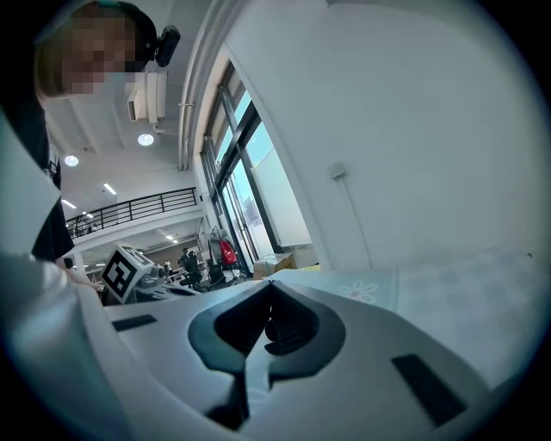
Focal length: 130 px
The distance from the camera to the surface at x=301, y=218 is 141 cm.
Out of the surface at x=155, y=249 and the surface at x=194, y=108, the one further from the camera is the surface at x=155, y=249.
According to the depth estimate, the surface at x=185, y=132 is 298 cm from the camera.
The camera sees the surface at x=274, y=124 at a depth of 96 cm.
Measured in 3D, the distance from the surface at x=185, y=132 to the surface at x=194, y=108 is 81 cm.
